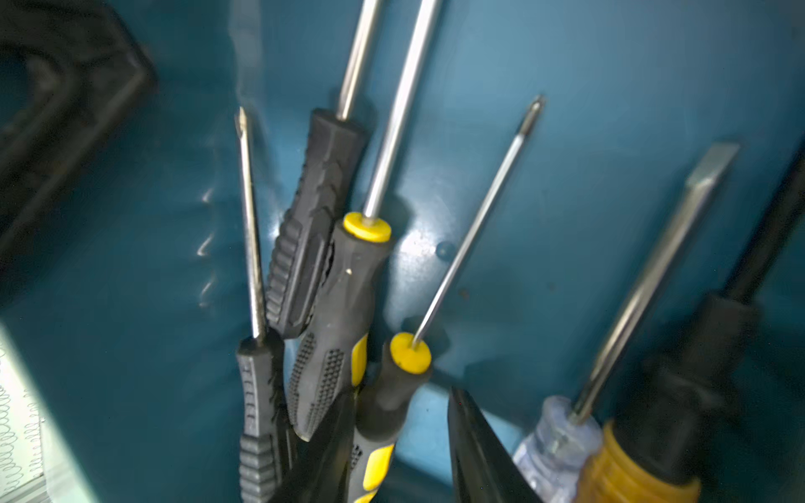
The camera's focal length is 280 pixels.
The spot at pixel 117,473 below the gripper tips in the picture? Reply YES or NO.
YES.

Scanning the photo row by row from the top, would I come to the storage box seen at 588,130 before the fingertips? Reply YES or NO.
YES.

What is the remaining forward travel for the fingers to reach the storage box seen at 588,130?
Approx. 1.0 cm.

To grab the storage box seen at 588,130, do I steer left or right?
Should be right.

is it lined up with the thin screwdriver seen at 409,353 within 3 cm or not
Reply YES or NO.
YES

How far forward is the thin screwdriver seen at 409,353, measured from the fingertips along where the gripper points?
Something like 0.6 cm.

